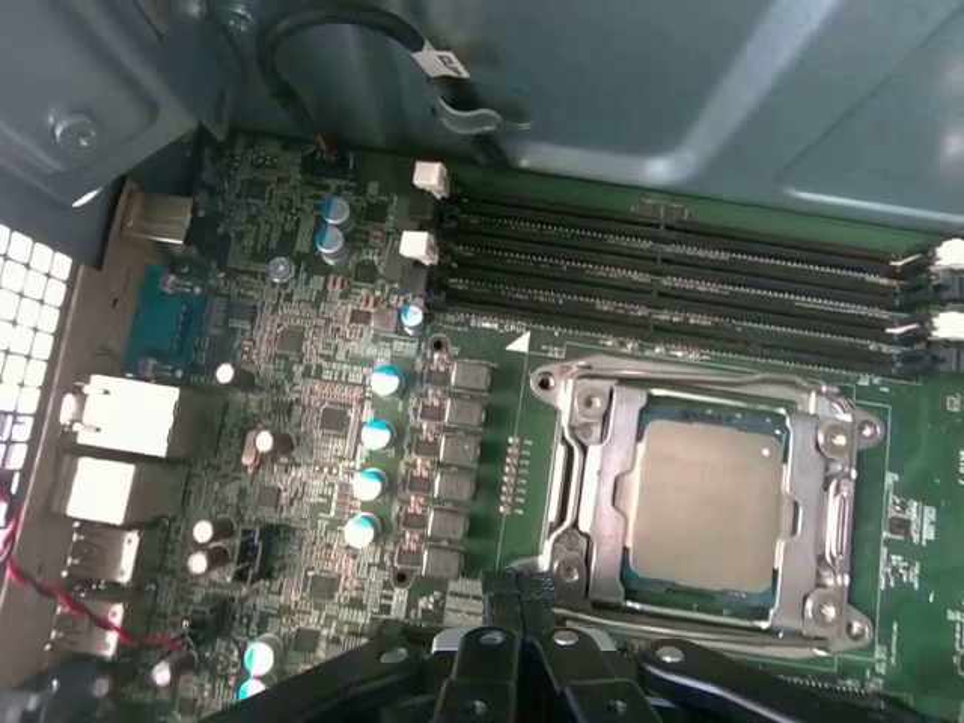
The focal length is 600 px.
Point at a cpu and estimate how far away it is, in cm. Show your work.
Position in the image: (707, 502)
Edge pixels: (615, 493), (779, 517)
Apparent size = √((779 - 615)² + (517 - 493)²) = 166 px
Actual size ≈ 4.6 cm
Depth = focal length × actual size / apparent size = 600 × 4.6 / 166 = 16.6 cm
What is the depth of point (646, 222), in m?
0.181
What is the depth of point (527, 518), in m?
0.170
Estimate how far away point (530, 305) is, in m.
0.177
